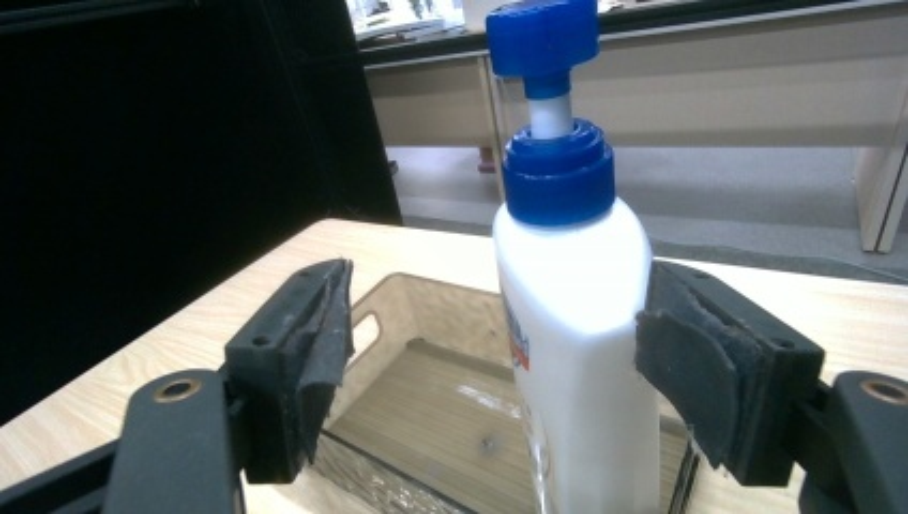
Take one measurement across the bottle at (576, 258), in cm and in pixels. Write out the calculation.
Physical size ~ 4.7 cm
Edge pixels: (500, 270), (648, 248)
Size in the image = sqrt((648 - 500)**2 + (270 - 248)**2) = 150 px
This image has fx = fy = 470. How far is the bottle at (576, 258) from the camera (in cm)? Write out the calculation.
Distance from the camera = focal length * physical size / size in the image = 470 * 4.7 / 150 = 14.7 cm
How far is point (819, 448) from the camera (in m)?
0.064
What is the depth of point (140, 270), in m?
1.233
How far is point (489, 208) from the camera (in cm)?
204.4
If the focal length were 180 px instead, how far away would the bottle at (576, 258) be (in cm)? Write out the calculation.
Distance from the camera = focal length * physical size / size in the image = 180 * 4.7 / 150 = 5.6 cm
